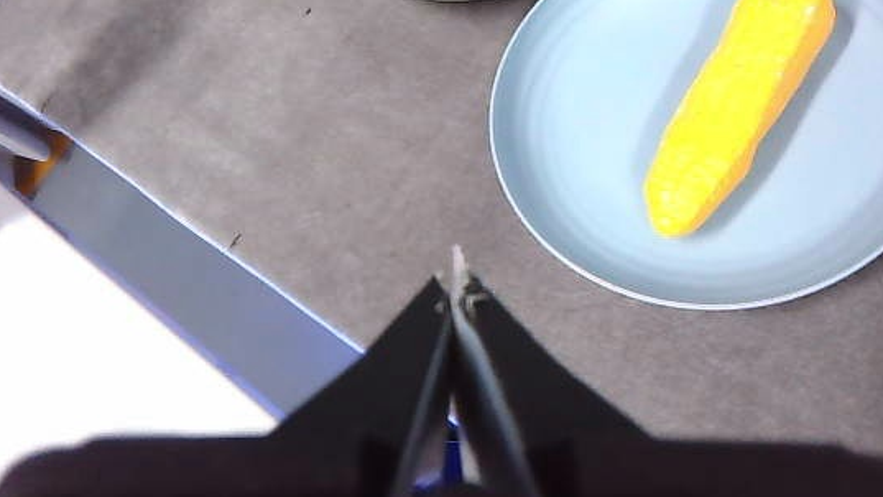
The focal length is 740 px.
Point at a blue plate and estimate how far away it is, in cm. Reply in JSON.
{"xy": [600, 61], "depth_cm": 38.4}
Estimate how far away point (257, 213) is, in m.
0.422
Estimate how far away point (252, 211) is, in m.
0.424
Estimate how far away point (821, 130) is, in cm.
32.9
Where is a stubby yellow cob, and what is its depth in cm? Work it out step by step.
Pixel: (780, 23)
Endpoints: (695, 79), (770, 124)
Span in pixels = √((770 − 695)² + (124 − 79)²) = 87 px
True span ≈ 3.6 cm
Distance from the camera = focal length × true span ÷ span in pixels = 740 × 3.6 ÷ 87 = 30.6 cm
